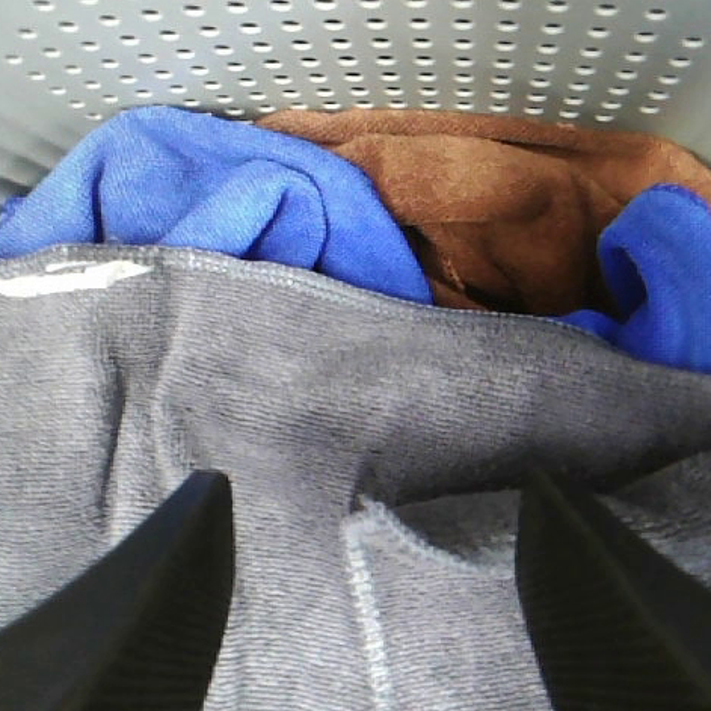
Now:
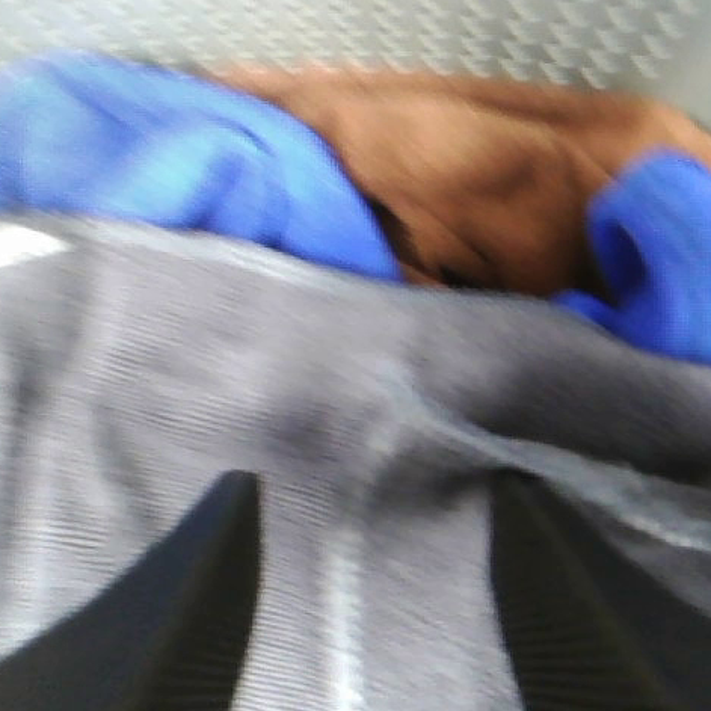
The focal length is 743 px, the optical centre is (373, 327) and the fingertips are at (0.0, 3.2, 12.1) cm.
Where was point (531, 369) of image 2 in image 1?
[543, 376]
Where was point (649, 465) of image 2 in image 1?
[634, 456]
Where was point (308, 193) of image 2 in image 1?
[356, 226]
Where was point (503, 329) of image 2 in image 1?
[520, 342]
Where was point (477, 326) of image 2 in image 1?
[499, 340]
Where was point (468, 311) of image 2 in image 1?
[492, 327]
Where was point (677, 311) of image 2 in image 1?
[671, 326]
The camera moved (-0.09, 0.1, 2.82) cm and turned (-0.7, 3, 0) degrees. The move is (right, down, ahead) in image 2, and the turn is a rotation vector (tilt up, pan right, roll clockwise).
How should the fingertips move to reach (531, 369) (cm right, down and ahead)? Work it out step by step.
Match in image 1: (543, 376)
Lens distortion: small
With the camera's turn undone = (543, 376) rotated by (0.7, -3, 0) degrees = (502, 366)
Shift in x = 502 - 531 = -29 px
Pixels from centre = 502 - 373 = 129 px
Depth = (focal length * move right - pixels from centre * move ahead) / shift = (743 * (-0.09) - 129 * 2.82) / (-29) = (-66.87 - 363.78) / (-29) = -430.65 / (-29) = 14.8 cm
Right of the camera = (x - centre x) * depth / focal length = (531 - 373) * 14.8 / 743 = 3.1 cm
Down from the camera = (y - centre y) * depth / focal length = (369 - 327) * 14.8 / 743 = 0.8 cm
From the fingertips = (right, down, depth) - fingertips = (3.1, 0.8, 14.8) - (0.0, 3.2, 12.1) = (3.1, -2.4, 2.7) cm
If I closed now, would that point be between the fingertips? no
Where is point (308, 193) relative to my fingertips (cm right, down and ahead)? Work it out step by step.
Match in image 1: (356, 226)
Lens distortion: small
With the camera's turn undone = (356, 226) rotated by (0.7, -3, 0) degrees = (317, 216)
Shift in y = 216 - 193 = 23 px
Pixels from centre = 216 - 327 = -111 px
Depth = (focal length * move down - pixels from centre * move ahead) / shift = (743 * 0.1 - (-111) * 2.82) / 23 = (74.3 - (-313.02)) / 23 = 387.32 / 23 = 16.8 cm
Right of the camera = (x - centre x) * depth / focal length = (308 - 373) * 16.8 / 743 = -1.5 cm
Down from the camera = (y - centre y) * depth / focal length = (193 - 327) * 16.8 / 743 = -3.0 cm
From the fingertips = (right, down, depth) - fingertips = (-1.5, -3.0, 16.8) - (0.0, 3.2, 12.1) = (-1.5, -6.2, 4.7) cm
If I closed now, would that point be between the fingertips? no
